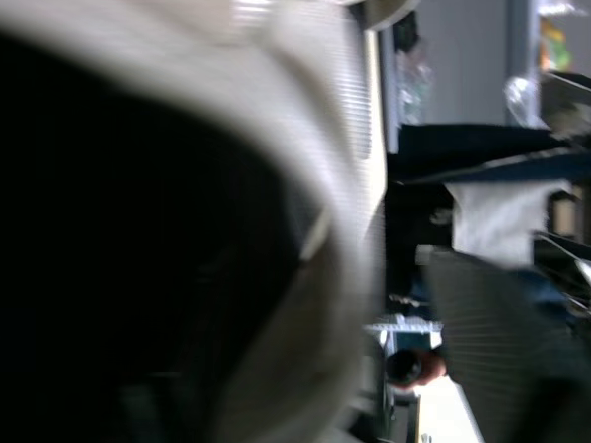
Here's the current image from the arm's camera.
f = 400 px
<question>Checking: how far is pixel (478, 381) from my camera right now? In inches, please.</question>
<answer>Roughly 2.7 inches</answer>
<question>In this image, which is closer: pixel (441, 323) or pixel (590, 397)?</question>
<answer>Pixel (590, 397)</answer>
<question>Let me know whether pixel (428, 259) is farther from the camera than 2 inches.</question>
<answer>Yep</answer>
